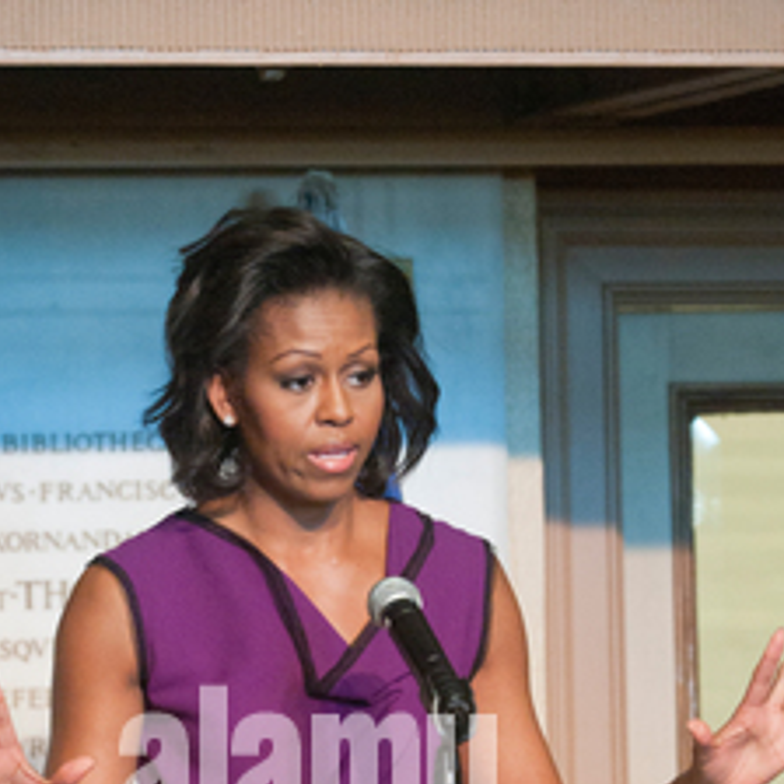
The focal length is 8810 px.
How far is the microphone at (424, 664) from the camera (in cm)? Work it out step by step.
Opposite edges: (380, 581), (466, 740)
Real size across the view ≈ 15.2 cm
Size in pixels = √((466 − 380)² + (740 − 581)²) = 181 px
Depth = focal length × real size / size in pixels = 8810 × 15.2 / 181 = 739.8 cm
